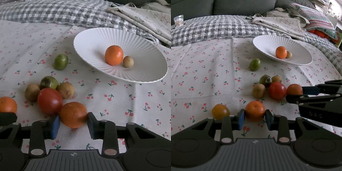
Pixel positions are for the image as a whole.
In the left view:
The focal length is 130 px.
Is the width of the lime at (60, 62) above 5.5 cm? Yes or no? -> No
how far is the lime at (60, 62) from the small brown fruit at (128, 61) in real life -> approx 13.8 cm
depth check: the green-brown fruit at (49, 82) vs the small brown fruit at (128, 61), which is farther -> That would be the small brown fruit.
